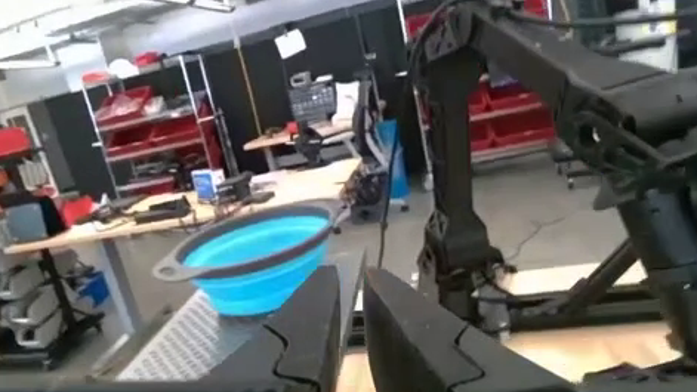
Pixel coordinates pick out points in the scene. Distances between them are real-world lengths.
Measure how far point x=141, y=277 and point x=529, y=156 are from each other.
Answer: approx 3.30 metres
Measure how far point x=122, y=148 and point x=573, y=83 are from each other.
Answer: approx 4.96 metres
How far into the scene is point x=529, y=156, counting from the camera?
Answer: That's 4.20 metres.
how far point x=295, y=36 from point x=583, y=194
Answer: Around 2.71 metres.
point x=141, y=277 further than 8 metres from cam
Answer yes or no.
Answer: no
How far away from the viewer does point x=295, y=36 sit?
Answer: I'd say 4.34 metres.
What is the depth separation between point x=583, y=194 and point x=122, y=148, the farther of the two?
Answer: Just about 1.13 metres.
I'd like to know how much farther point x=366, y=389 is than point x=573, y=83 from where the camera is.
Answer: That's about 0.25 metres.
